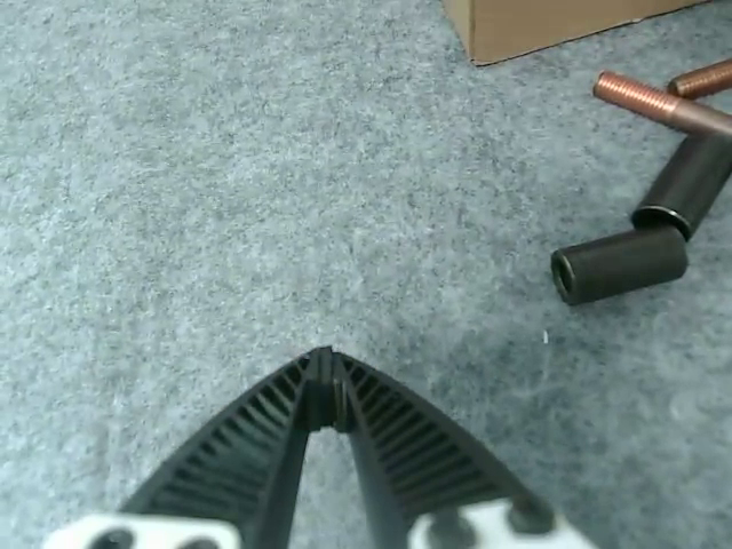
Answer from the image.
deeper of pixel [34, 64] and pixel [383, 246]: pixel [34, 64]
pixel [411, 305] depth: 0.172 meters
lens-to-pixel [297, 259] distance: 0.186 meters
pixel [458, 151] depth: 0.195 meters
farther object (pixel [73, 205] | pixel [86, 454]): pixel [73, 205]
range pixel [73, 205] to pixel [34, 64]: 0.100 meters
